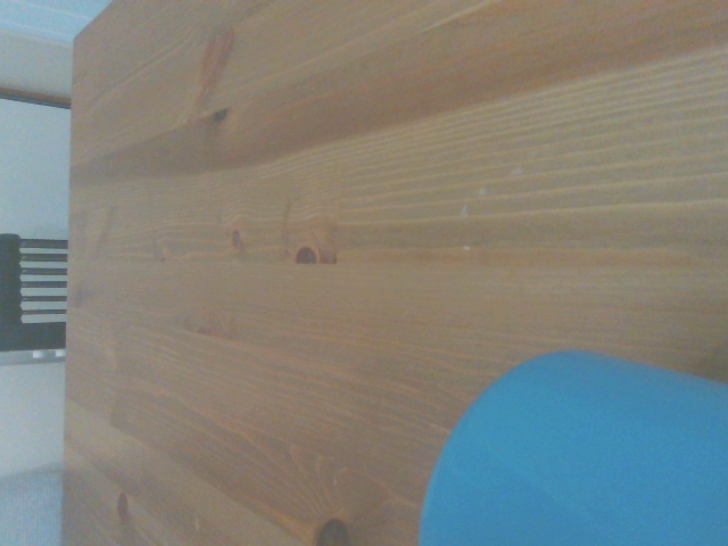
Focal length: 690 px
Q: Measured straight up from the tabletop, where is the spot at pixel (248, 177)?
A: 0.0 cm
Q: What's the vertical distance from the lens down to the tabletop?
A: 18.7 cm
